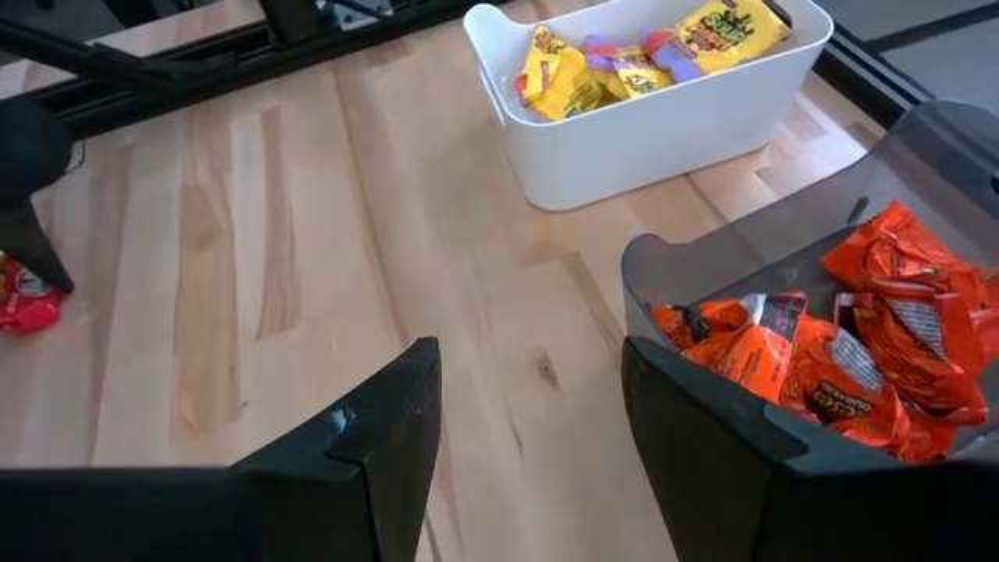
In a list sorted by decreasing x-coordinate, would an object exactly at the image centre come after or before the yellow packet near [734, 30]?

after

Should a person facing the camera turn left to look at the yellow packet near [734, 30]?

yes

